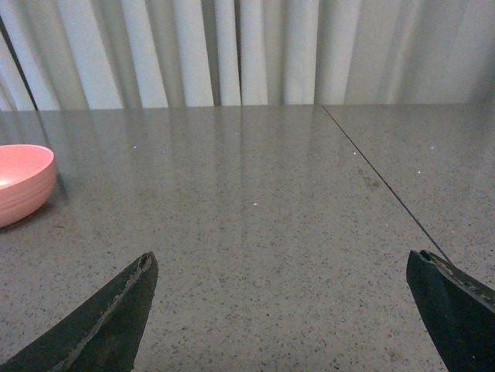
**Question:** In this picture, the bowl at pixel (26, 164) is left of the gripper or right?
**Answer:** left

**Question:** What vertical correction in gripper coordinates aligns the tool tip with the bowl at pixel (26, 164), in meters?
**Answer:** down 0.091

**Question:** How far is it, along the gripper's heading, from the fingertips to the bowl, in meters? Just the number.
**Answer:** 0.263

